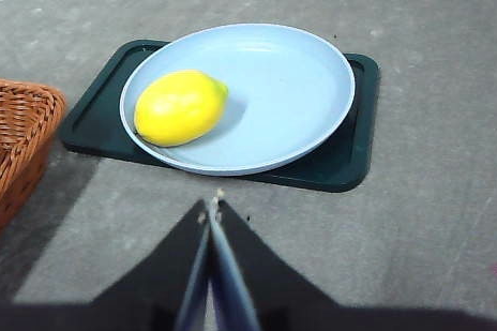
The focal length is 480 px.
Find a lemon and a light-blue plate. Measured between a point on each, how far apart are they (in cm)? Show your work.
Lemon: at (179, 108), depth ≈ 36.7 cm
Light-blue plate: at (289, 81), depth ≈ 43.6 cm
Gap across the image ≈ 9.9 cm
Depth gap = 43.6 − 36.7 = 6.9 cm
Distance = √(gap across the image² + depth gap²) = √(9.9² + 6.9²) = 12.1 cm
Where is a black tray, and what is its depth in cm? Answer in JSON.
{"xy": [336, 165], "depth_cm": 36.5}
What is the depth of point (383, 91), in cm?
42.9
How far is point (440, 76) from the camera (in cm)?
43.2
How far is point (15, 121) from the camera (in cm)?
41.6
